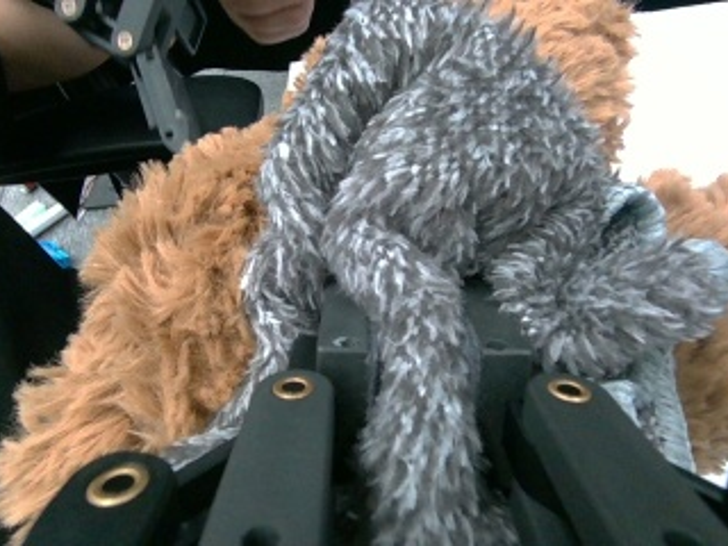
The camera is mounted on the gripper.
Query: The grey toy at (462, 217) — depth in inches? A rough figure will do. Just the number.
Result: 3
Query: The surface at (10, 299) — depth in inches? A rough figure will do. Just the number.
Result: 12
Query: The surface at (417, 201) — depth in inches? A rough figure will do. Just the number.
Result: 3
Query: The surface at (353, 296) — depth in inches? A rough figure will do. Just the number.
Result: 3
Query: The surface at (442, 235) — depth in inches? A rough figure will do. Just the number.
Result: 3
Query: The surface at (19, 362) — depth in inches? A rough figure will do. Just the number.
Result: 12
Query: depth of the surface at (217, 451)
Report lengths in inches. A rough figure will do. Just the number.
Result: 3
